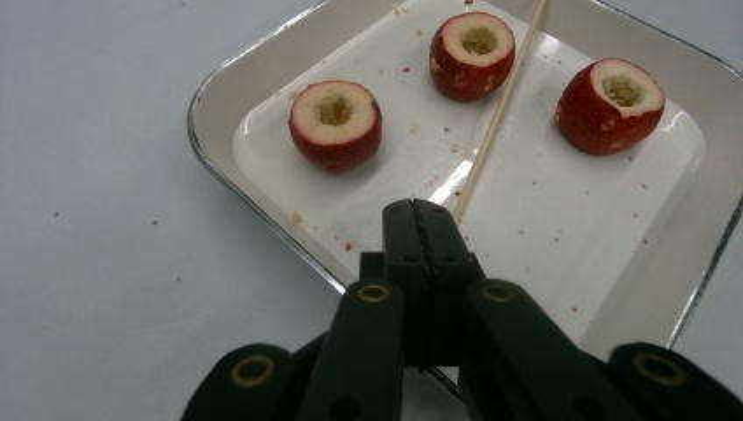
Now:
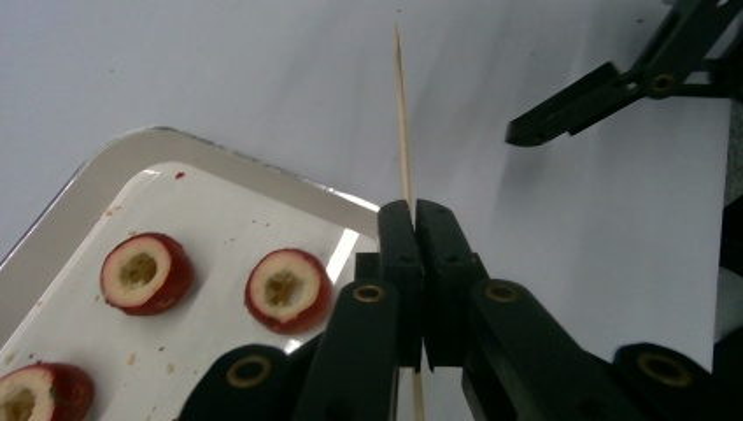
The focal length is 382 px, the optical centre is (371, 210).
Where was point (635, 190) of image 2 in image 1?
out of view
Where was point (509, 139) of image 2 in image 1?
moved
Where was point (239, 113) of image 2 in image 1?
out of view
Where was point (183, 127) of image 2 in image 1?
out of view
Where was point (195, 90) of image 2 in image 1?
out of view
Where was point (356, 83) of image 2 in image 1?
out of view
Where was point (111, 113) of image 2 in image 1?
out of view
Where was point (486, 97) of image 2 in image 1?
out of view
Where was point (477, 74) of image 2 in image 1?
out of view
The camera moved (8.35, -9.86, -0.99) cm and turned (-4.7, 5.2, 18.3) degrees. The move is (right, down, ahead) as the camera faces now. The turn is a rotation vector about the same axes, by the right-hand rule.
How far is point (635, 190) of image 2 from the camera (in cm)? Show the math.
Same point in image 1: out of view, so can't triangulate
Depth by eye ≈ 16.9 cm
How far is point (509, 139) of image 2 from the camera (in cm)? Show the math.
Same point in image 1: it moved, so can't triangulate
Depth by eye ≈ 13.6 cm
